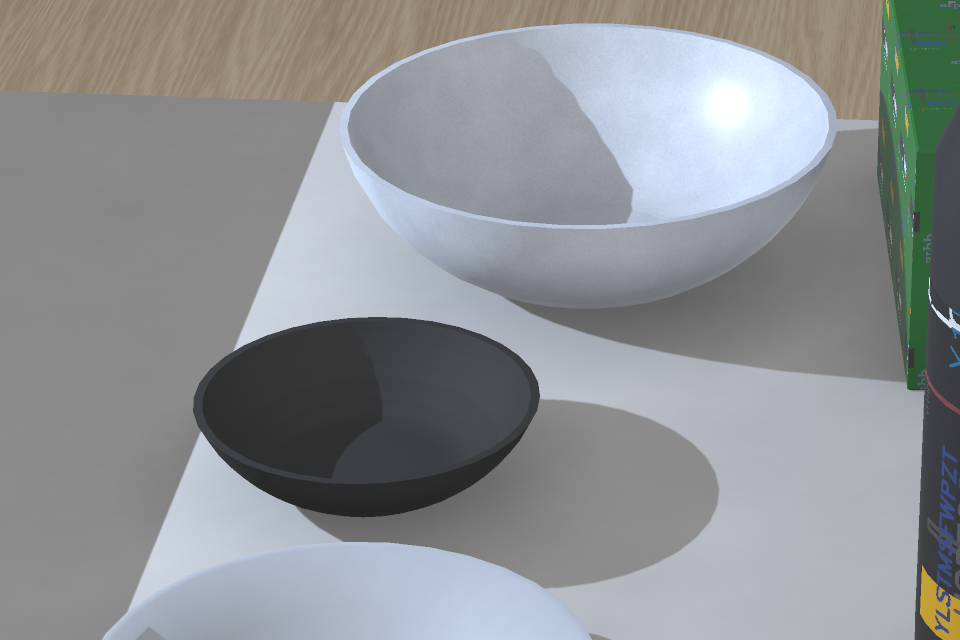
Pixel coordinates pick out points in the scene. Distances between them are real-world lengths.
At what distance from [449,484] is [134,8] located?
2.29 meters

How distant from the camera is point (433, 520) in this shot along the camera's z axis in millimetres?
1150

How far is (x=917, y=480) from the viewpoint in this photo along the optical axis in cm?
116.6

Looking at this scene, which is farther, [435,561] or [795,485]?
[795,485]

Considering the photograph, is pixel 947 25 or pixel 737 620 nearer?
pixel 737 620

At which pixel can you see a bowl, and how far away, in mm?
[588,158], 1362 mm

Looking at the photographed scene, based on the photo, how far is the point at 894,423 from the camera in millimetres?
1200

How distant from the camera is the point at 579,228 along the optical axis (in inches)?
47.63

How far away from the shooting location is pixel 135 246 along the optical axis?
1.33 meters

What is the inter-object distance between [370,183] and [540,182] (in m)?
0.12

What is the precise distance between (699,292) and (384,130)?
0.14m

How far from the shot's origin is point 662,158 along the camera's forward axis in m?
1.36

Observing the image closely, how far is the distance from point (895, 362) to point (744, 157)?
0.13 m

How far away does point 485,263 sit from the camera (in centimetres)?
123.5

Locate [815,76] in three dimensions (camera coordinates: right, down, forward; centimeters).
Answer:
(30.1, -21.8, 318.8)

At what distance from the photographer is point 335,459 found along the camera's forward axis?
1.18 meters

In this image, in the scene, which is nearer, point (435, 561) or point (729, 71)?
point (435, 561)

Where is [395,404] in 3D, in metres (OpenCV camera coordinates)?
(-0.029, 0.029, 1.204)
